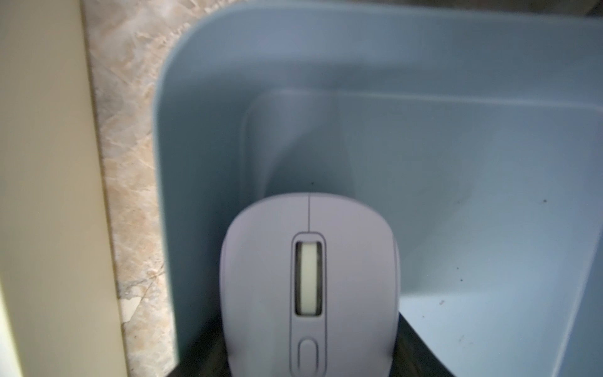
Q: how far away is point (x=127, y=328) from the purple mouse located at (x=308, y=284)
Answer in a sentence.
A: I get 10.9 cm.
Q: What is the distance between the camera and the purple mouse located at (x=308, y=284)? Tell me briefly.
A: Estimated at 6.5 cm.
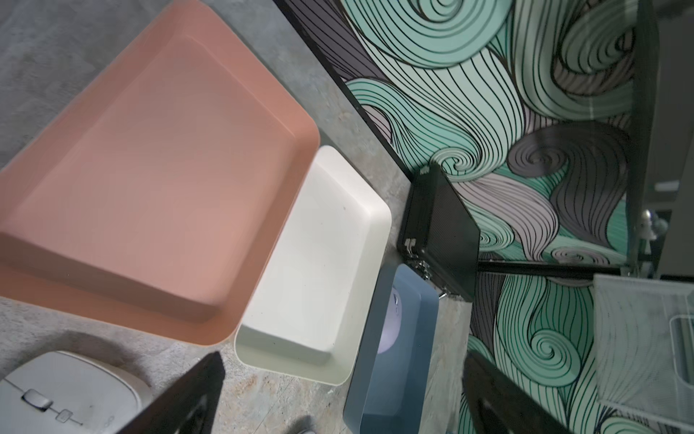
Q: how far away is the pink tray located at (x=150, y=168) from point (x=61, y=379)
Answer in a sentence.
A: I get 16.5 cm.
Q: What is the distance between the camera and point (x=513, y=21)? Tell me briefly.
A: Estimated at 31.3 cm.
